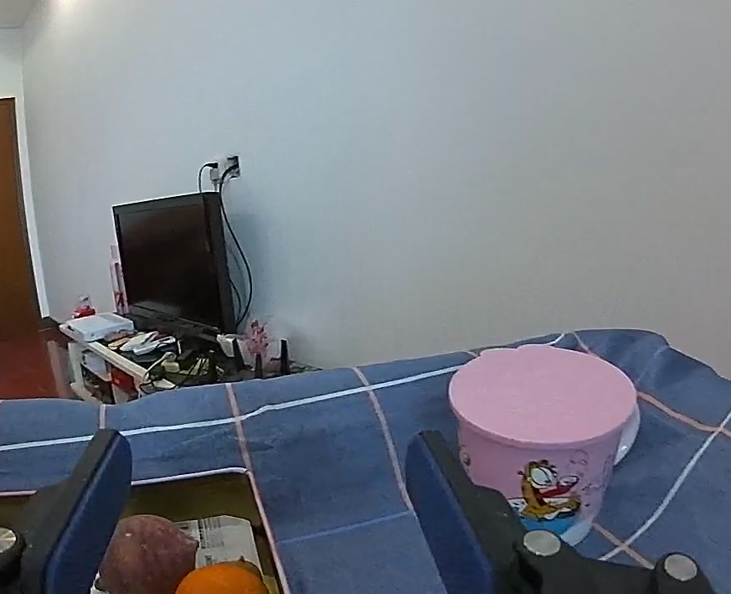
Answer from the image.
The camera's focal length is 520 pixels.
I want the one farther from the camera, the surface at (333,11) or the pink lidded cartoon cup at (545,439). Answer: surface at (333,11)
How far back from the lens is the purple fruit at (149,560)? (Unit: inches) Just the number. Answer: 7.5
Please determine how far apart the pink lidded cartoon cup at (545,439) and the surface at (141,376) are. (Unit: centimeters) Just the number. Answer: 148.8
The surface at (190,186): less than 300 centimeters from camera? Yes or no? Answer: Yes
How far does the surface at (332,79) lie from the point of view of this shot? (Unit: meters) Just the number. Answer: 1.268
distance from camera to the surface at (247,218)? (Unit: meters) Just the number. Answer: 1.603
